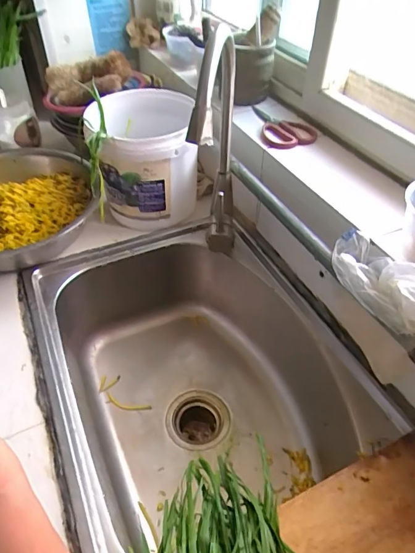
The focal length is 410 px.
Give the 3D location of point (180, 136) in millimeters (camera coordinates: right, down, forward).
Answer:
(-44, -222, 655)

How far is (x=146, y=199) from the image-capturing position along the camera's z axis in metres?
0.73

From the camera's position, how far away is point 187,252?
0.78 meters

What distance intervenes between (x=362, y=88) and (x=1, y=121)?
2.499 feet

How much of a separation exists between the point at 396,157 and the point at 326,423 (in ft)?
1.39

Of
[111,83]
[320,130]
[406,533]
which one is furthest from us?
[111,83]

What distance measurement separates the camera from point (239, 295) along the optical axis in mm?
788

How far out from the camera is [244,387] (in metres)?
0.77

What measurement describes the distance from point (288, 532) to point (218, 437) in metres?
0.29

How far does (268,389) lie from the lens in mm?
757

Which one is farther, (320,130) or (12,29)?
(12,29)

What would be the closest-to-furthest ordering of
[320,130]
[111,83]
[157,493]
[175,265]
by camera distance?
[157,493]
[320,130]
[175,265]
[111,83]

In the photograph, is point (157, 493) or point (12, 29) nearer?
point (157, 493)

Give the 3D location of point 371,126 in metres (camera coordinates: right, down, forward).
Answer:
(0.241, -0.220, 0.607)

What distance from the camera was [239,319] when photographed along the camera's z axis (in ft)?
2.68

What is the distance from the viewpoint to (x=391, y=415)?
53.7cm

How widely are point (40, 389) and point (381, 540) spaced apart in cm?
43.1

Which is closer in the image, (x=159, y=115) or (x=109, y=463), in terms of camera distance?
(x=109, y=463)

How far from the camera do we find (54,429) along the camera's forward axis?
0.51 meters

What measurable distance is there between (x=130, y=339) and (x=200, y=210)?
297 millimetres

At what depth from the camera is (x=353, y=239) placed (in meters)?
0.51

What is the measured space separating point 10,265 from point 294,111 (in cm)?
57.0

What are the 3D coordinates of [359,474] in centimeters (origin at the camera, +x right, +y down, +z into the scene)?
(16.6, 21.6, 45.1)
